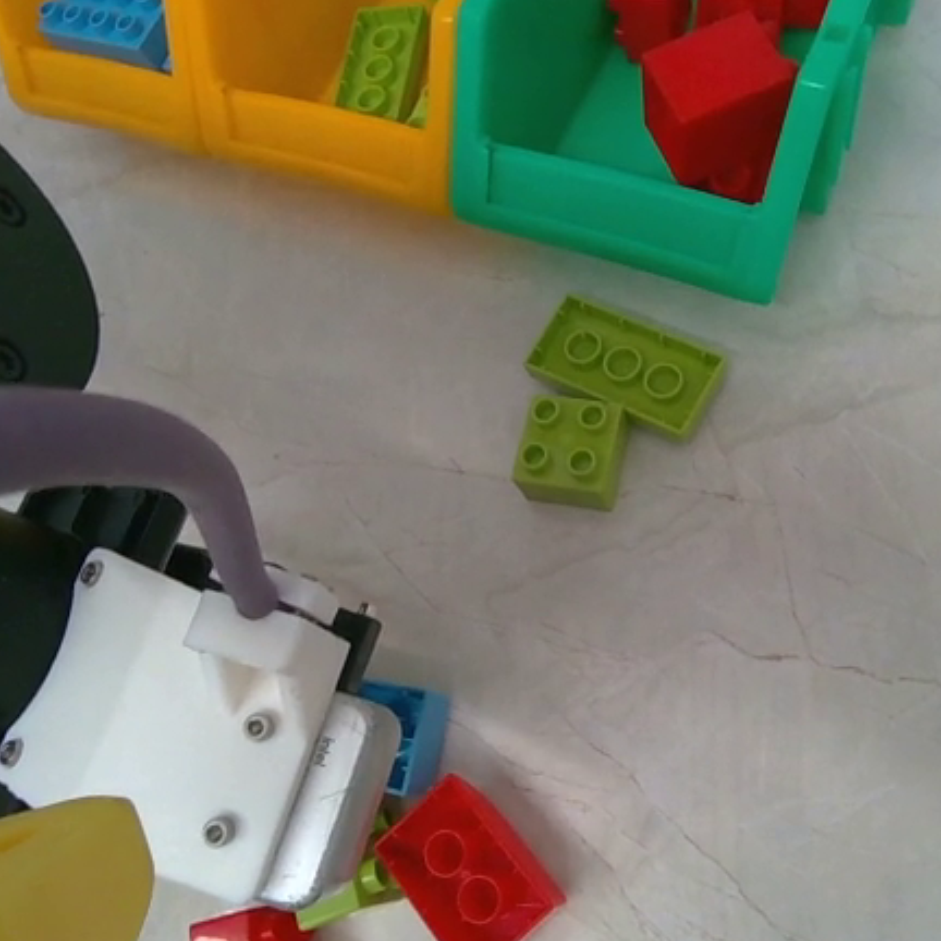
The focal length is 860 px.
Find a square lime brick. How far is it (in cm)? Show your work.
Location: (569, 462)
Opposite edges: (563, 501), (577, 400)
Size in the image = sqrt((577 - 563)**2 + (501 - 400)**2) = 102 px
Physical size ~ 3.4 cm
Depth = focal length * physical size / size in the image = 860 * 3.4 / 102 = 28.7 cm
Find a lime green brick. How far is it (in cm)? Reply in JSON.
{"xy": [602, 353], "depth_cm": 30.1}
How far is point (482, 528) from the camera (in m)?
0.299
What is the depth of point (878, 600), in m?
0.261
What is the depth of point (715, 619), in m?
0.270
